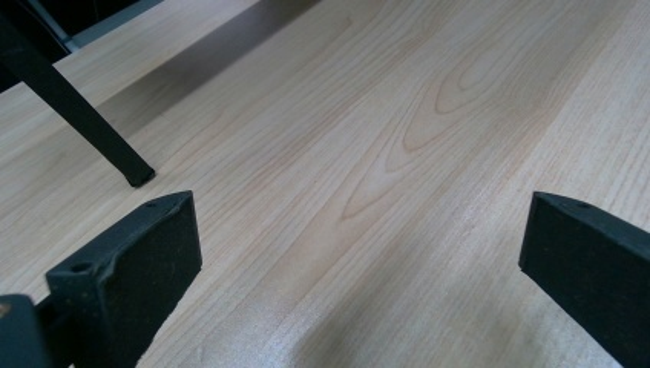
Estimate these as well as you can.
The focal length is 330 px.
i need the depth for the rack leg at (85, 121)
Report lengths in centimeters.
25.9 cm

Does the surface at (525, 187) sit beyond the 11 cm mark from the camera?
Yes

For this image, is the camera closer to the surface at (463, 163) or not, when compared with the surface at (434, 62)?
Yes

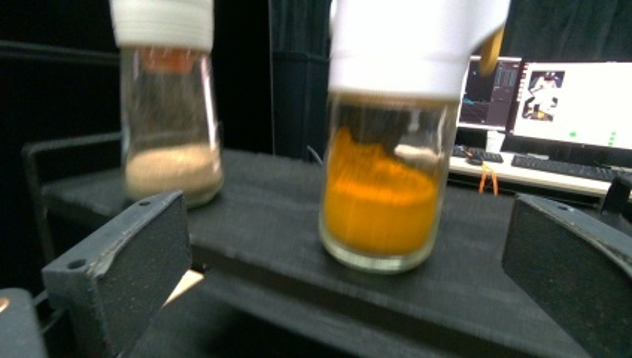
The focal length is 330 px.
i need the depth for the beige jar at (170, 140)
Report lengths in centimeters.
18.9 cm

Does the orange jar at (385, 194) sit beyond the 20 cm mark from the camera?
No

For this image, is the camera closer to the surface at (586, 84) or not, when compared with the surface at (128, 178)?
No

